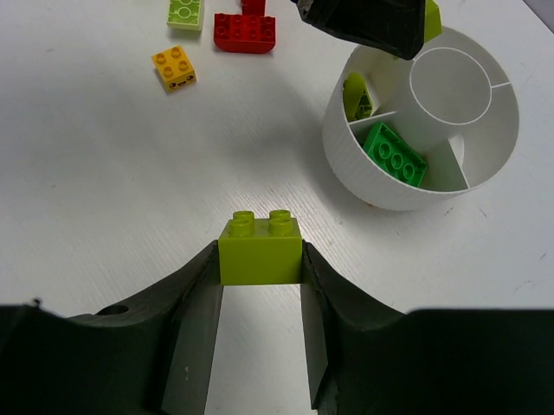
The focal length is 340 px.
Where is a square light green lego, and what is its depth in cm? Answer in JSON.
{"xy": [185, 15], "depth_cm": 34.9}
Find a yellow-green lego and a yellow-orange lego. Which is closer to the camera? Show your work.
Yellow-green lego: pixel (260, 250), depth ≈ 12.8 cm
Yellow-orange lego: pixel (176, 69), depth ≈ 33.0 cm
Compare the depths: 12.8 < 33.0
Closer: yellow-green lego
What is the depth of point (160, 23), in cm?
36.0
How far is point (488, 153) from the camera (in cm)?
28.2
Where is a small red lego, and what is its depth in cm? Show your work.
Pixel: (239, 34)
Endpoints: (213, 32), (274, 35)
Span in the image = √((274 - 213)² + (35 - 32)²) = 61 px
True span ≈ 6.1 cm
Depth = focal length · true span / span in the image = 340 · 6.1 / 61 = 34.0 cm
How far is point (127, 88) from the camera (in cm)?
34.1
